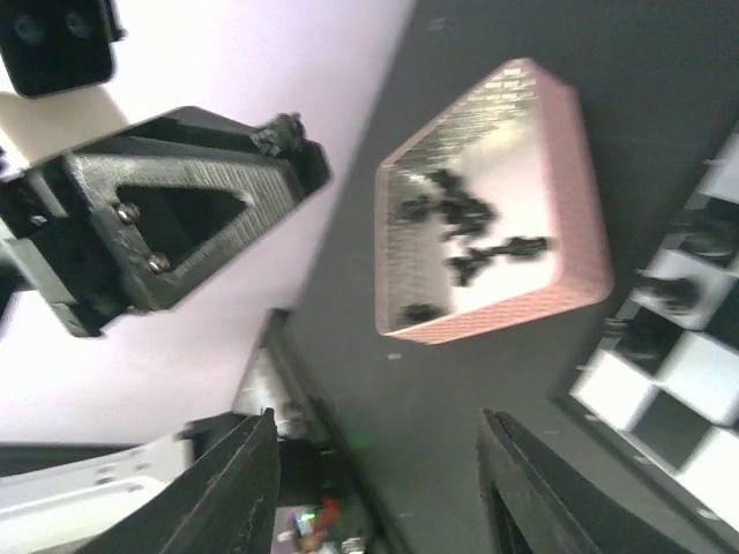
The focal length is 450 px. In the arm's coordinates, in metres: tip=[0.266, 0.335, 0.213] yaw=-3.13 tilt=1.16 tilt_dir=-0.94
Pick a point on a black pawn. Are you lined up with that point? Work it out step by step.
Black pawn: pixel (678, 294)
Spot straight below the gripper: (725, 450)
Gap right in the picture ≈ 0.001 m
Gap up in the picture ≈ 0.072 m
Picture right, in the arm's axes = (cos(yaw), sin(yaw)) = (cos(-3.13), sin(-3.13)) = (-1.000, -0.012)
Picture up, in the arm's axes = (-sin(yaw), cos(yaw)) = (0.012, -1.000)
Move = gap right × picture right + gap up × picture up = 0.001 × (-1.000, -0.012) + 0.072 × (0.012, -1.000) = (0.000, -0.072) m
Goal = tip + move = (0.266, 0.335) + (0.000, -0.072) = (0.266, 0.263) m
Length of the move = √(0.000² + (-0.072)²) = 0.072 m
Lined up (within 0.02 m)? 0.072 ≥ 0.02, so no
